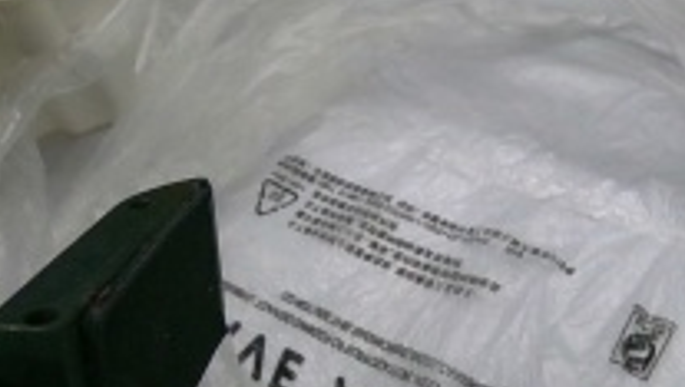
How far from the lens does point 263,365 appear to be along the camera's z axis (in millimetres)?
230

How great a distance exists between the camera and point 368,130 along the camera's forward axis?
0.293 m

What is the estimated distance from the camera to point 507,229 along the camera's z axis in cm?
24.3

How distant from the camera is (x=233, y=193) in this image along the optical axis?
28.2cm

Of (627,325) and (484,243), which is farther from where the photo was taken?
(484,243)

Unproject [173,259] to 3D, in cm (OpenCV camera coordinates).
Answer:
(-1.9, 0.8, 8.8)

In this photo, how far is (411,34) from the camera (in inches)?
12.08

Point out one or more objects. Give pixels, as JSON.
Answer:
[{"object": "clear plastic bag", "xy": [524, 127]}]

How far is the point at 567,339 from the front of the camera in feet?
0.693

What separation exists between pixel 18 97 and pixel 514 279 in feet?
0.613

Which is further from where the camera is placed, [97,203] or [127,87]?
[127,87]

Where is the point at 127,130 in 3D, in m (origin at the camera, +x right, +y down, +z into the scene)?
(-0.072, -0.021, 0.256)

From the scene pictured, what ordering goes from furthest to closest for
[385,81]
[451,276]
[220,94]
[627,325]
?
[385,81]
[220,94]
[451,276]
[627,325]

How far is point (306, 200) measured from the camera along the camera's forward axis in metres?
0.275

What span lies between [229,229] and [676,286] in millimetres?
157

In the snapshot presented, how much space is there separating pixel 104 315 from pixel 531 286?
0.176m

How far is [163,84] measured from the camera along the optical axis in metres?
0.259

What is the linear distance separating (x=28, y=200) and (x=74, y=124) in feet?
0.214
